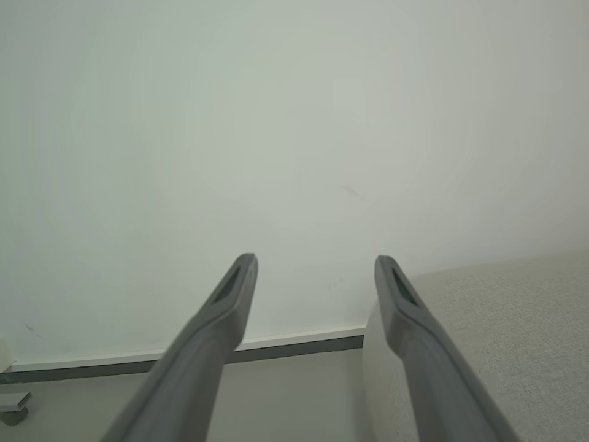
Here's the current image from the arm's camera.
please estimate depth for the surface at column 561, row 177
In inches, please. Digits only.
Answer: 24.7
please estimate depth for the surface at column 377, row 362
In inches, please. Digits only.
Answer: 15.6
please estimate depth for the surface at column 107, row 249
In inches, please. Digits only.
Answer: 29.0
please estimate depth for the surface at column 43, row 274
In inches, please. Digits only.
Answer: 30.2
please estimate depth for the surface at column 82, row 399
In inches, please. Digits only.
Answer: 30.6
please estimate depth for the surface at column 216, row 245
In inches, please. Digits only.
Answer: 28.4
